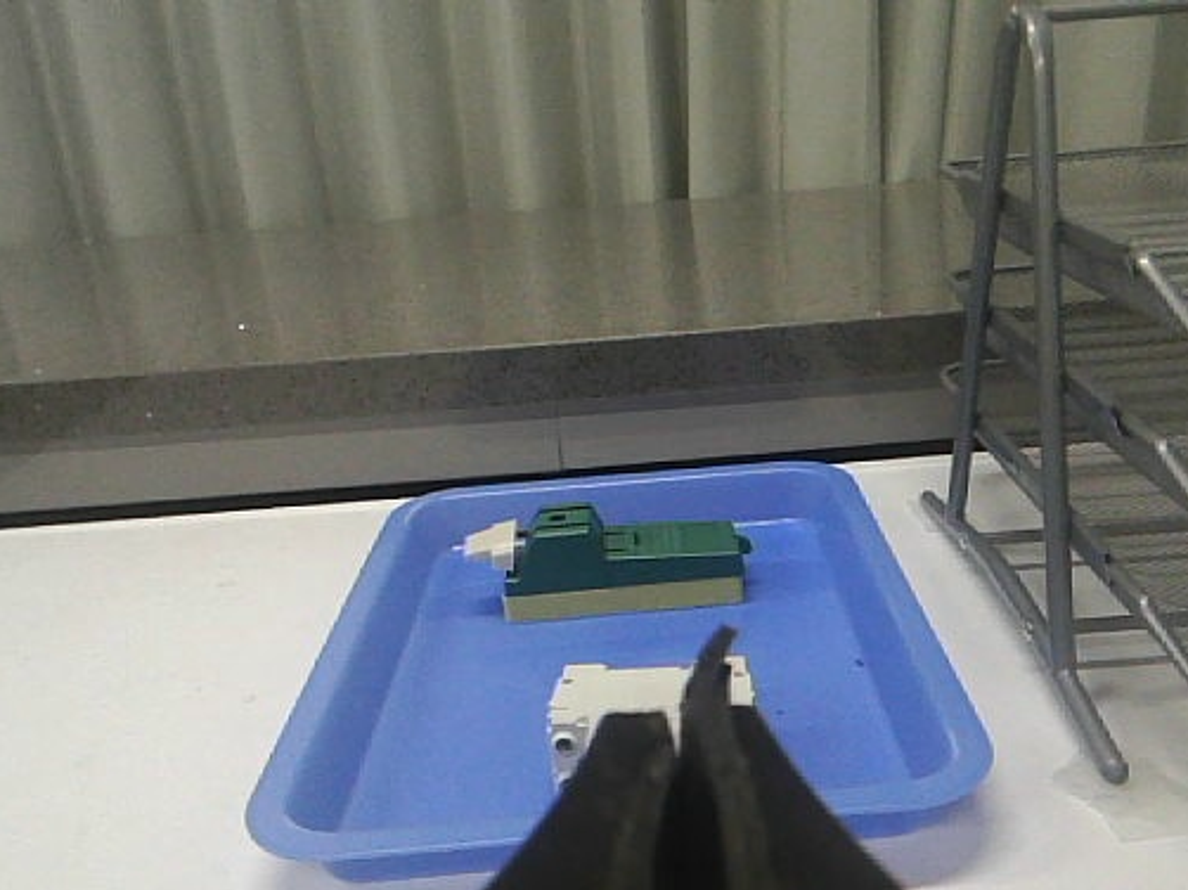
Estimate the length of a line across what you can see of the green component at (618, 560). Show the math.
Actual span ≈ 11.1 cm
Endpoints: (517, 560), (741, 560)
Span in pixels = 741 - 517 = 224 px
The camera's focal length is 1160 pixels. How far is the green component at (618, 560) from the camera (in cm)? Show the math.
Depth = focal length · actual span / span in pixels = 1160 · 11.1 / 224 = 57.5 cm
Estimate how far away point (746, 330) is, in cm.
72.8
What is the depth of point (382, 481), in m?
0.763
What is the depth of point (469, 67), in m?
1.197
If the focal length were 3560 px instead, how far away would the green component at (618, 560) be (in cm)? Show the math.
Depth = focal length · actual span / span in pixels = 3560 · 11.1 / 224 = 176.4 cm
